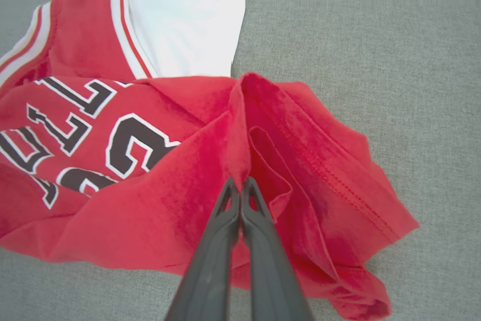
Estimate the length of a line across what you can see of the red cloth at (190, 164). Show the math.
True span: about 12.5 cm
Edges: (170, 272), (207, 77)
Span in pixels = sqrt((207 - 170)^2 + (272 - 77)^2) = 198 px
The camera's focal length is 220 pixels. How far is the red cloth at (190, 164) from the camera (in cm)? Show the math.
Distance = focal length * true span / span in pixels = 220 * 12.5 / 198 = 13.9 cm
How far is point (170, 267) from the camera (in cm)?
13.0
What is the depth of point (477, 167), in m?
0.147
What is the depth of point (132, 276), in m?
0.150
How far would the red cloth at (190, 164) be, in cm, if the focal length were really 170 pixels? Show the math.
Distance = focal length * true span / span in pixels = 170 * 12.5 / 198 = 10.7 cm
